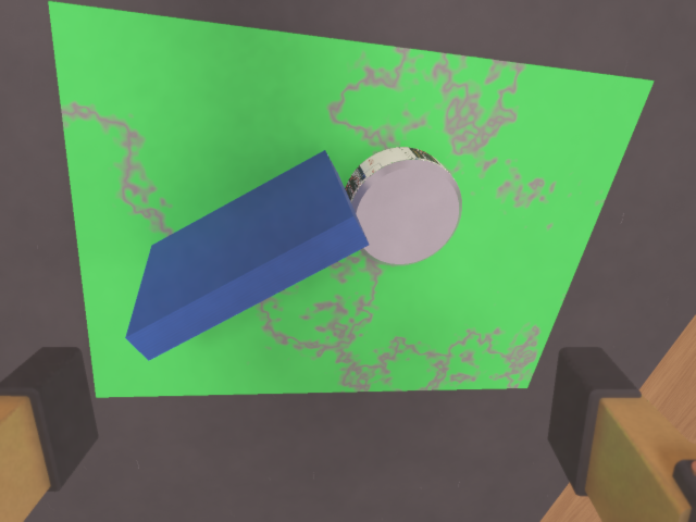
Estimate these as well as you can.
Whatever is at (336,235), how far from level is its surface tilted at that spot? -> 0 deg
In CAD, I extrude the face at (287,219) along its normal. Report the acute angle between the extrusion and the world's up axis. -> 90 deg
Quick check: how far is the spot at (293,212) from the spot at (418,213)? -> 10 centimetres
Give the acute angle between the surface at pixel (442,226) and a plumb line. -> 90 deg
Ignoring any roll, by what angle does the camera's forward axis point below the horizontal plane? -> 58 deg
